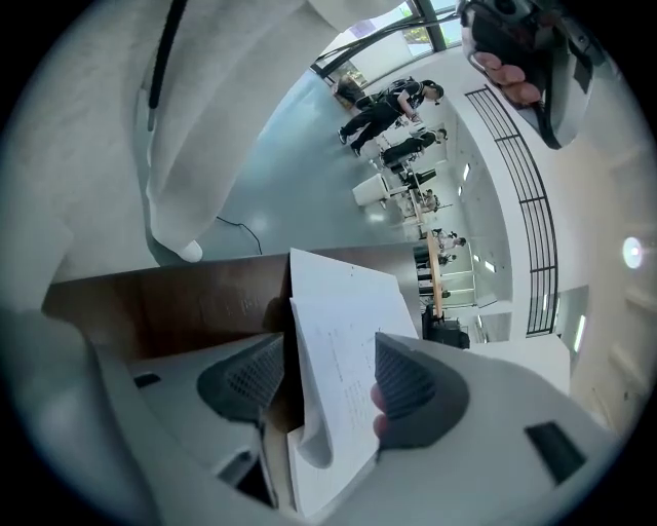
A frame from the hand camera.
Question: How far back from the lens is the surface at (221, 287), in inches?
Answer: About 3.5 in

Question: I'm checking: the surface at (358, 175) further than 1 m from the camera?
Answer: Yes

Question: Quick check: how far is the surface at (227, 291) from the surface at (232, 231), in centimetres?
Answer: About 92.4 cm

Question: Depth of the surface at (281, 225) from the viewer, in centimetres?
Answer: About 111.0 cm

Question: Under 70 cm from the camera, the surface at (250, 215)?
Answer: No

